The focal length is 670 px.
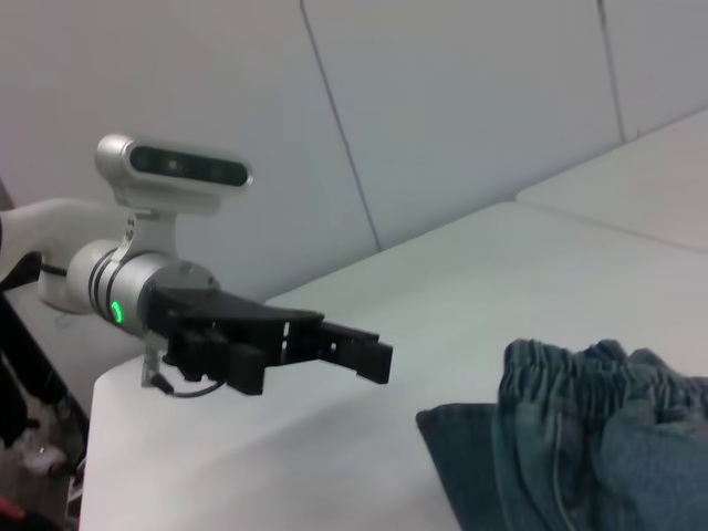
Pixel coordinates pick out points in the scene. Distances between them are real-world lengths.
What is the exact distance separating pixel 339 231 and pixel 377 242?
0.190 feet

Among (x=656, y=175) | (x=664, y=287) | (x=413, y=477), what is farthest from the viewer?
(x=656, y=175)

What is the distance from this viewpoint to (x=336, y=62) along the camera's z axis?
836 millimetres

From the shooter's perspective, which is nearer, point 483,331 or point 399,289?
point 483,331

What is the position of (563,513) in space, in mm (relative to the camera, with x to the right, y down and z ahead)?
(109, 132, 362)

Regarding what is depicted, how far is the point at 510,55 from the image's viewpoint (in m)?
0.891

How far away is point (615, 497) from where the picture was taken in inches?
14.24

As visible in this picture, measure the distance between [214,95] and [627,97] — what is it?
1.882ft

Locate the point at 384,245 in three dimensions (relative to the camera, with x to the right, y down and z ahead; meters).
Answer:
(0.033, -0.031, 0.926)

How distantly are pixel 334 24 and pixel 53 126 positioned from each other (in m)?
0.349

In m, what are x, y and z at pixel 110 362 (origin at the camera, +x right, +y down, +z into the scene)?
(-0.324, 0.123, 0.873)

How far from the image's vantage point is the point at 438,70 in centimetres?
87.3

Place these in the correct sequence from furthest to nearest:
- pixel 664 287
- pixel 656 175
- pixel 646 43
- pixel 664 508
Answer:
1. pixel 646 43
2. pixel 656 175
3. pixel 664 287
4. pixel 664 508

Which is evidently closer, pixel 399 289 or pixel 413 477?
pixel 413 477

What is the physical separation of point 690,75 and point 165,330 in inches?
34.36

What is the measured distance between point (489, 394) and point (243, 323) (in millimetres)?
222

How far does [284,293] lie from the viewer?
0.882 m

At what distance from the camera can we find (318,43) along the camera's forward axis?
82.4 cm

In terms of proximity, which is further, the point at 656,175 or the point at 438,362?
the point at 656,175

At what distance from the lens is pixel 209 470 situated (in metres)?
0.558

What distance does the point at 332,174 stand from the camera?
0.878m

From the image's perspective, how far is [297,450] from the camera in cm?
54.2

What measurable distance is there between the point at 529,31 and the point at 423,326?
458mm
